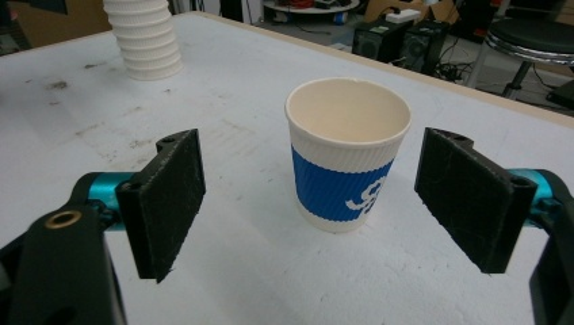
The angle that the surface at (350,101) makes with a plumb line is 16 degrees.
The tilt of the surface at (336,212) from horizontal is 86 degrees.
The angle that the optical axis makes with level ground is 41 degrees.
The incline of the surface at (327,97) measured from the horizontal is 75 degrees.
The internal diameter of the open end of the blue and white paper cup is 0.068 m.
